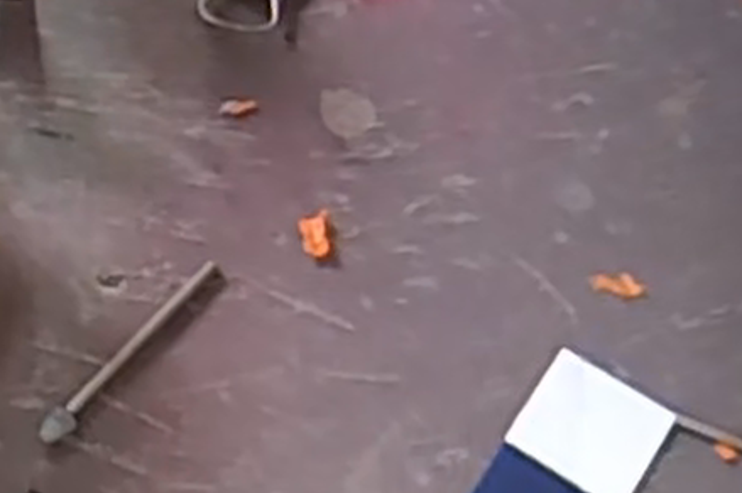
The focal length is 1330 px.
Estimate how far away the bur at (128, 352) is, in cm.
21.9
